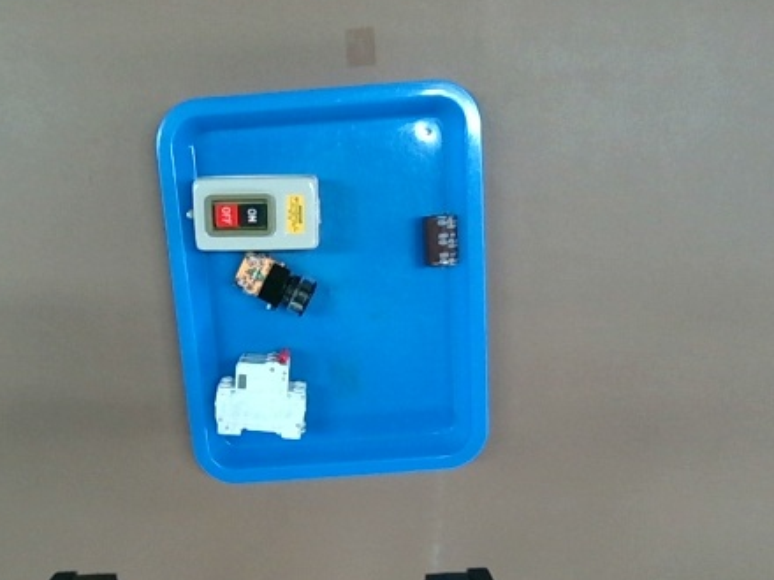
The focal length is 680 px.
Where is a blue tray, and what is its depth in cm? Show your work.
Position in the image: (386, 347)
Edges: (315, 91), (343, 473)
Size in pixels = sqrt((343 - 315)^2 + (473 - 91)^2) = 383 px
Real size: about 32.9 cm
Depth = focal length * real size / size in pixels = 680 * 32.9 / 383 = 58.4 cm
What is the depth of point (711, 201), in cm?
58.7
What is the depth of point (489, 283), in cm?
60.6
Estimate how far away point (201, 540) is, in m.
0.67
